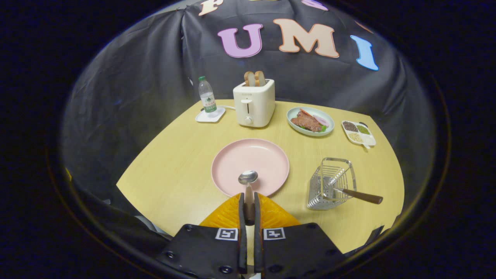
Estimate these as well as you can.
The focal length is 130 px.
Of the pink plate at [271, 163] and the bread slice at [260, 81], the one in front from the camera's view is the pink plate.
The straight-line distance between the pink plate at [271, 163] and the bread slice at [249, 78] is 36.5 cm.
